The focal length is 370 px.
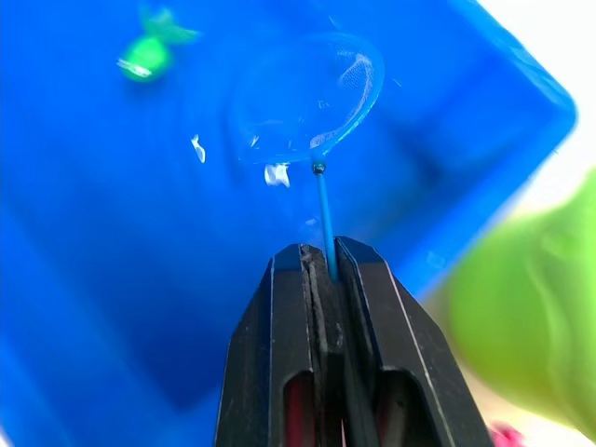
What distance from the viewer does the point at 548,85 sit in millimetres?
134

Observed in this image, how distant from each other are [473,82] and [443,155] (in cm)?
3.6

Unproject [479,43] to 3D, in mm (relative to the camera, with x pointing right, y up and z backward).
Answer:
(71, 69, -141)

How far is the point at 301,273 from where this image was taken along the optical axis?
0.073 m

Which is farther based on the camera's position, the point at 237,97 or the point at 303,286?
the point at 237,97

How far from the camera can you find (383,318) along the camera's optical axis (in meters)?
0.061

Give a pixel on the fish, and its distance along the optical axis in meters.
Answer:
(144, 60), 0.177 meters

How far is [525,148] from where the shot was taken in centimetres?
13.3

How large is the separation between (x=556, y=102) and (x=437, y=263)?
0.260 ft

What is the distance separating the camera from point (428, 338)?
6.0cm

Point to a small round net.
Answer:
[307, 97]

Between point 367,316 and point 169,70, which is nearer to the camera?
point 367,316

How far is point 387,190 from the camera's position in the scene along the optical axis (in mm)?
175

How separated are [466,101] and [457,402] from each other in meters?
0.138

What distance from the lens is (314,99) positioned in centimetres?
17.0

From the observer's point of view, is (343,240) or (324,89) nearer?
(343,240)

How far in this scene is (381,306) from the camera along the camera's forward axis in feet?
0.207

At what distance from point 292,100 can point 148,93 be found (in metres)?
0.071

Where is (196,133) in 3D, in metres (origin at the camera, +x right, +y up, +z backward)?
(-0.048, 0.042, -0.173)
